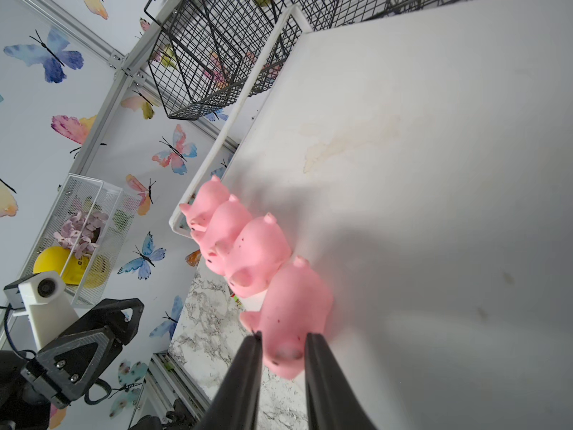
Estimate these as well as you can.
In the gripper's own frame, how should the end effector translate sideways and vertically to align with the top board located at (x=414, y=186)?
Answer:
It's 6 centimetres to the right and 5 centimetres up.
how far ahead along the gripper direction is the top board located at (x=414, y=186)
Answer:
Looks like 4 centimetres.
